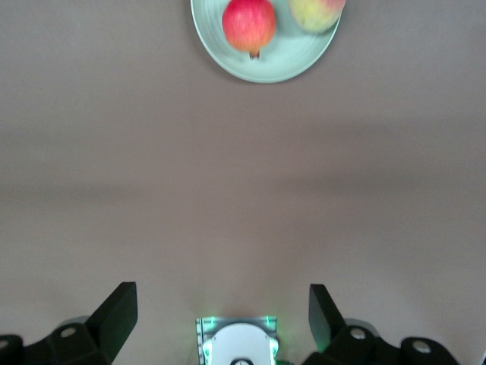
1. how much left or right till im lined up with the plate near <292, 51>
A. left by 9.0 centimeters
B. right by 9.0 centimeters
B
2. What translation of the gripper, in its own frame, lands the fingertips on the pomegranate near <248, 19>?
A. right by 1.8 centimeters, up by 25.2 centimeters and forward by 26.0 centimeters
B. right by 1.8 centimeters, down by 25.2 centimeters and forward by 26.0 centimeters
A
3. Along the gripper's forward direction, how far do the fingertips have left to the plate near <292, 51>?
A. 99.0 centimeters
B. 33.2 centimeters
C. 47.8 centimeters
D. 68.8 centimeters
B
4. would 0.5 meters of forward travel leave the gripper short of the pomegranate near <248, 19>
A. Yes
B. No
B
